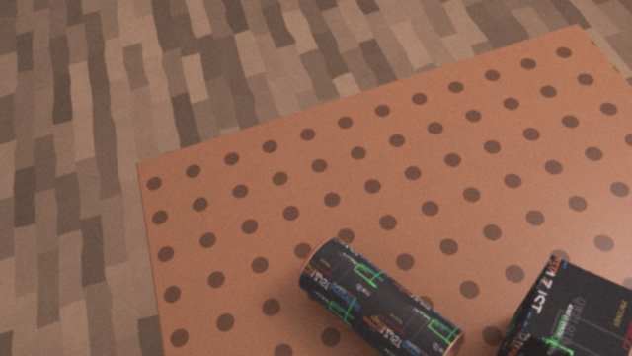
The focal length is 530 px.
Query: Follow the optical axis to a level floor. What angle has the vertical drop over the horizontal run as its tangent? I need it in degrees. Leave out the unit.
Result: 58
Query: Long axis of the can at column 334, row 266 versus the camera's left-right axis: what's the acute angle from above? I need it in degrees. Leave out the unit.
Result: 42
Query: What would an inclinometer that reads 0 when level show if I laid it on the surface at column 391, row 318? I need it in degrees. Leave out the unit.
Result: 13
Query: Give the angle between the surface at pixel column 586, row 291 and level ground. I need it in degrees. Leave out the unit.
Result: 0
